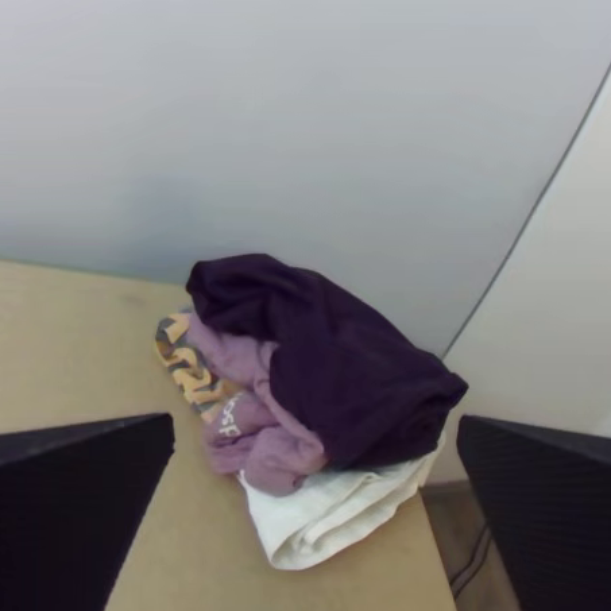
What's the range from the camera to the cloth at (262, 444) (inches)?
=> 14.5
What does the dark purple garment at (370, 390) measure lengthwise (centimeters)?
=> 26.6
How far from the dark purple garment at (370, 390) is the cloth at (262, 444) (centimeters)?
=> 10.1
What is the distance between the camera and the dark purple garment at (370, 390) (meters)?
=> 0.345
